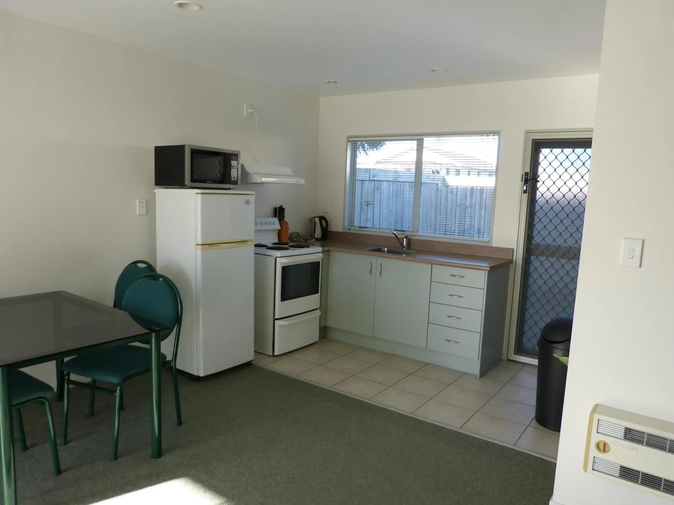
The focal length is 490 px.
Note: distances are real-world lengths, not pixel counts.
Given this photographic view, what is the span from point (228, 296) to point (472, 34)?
236 centimetres

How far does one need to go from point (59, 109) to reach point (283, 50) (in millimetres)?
1503

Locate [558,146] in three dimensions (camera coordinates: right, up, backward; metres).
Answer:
(1.79, 0.86, -3.92)

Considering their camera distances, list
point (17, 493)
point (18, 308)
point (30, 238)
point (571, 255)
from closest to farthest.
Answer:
point (17, 493) → point (18, 308) → point (30, 238) → point (571, 255)

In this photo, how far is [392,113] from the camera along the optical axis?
4695mm

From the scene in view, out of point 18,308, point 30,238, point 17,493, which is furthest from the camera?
point 30,238

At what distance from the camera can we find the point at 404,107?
461 cm

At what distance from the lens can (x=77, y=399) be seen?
313 centimetres

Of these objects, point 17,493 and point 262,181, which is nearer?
point 17,493

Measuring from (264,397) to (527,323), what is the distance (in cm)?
235

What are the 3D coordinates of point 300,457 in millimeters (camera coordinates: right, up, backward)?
(-194, -1082, -2566)

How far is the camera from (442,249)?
4480mm

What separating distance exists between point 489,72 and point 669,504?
9.96 feet

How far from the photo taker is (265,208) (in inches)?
181

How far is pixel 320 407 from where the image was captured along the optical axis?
10.4 ft

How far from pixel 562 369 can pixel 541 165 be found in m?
1.81

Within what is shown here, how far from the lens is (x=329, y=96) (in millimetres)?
5105

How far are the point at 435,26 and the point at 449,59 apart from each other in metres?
0.71

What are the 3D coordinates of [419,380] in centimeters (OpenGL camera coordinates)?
(63, -97, -369)

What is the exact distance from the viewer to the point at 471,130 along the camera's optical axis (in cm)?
425

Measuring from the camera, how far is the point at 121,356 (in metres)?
2.66

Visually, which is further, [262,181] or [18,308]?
[262,181]

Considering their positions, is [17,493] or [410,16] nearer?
[17,493]
